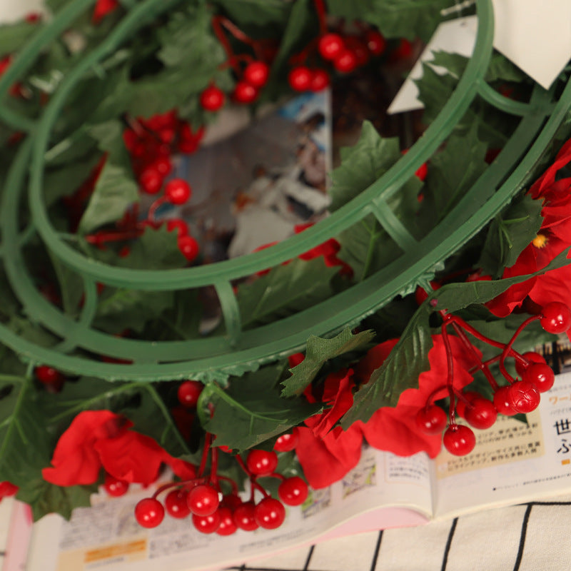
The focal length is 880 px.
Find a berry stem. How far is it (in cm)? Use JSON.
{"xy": [509, 347], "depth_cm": 34.0}
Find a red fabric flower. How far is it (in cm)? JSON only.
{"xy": [108, 453], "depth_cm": 37.8}
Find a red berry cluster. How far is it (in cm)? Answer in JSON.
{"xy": [223, 505], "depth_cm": 37.2}
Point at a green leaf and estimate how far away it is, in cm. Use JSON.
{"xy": [252, 410], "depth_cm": 35.7}
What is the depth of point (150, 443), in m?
0.38
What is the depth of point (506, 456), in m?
0.37
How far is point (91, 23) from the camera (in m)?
0.52
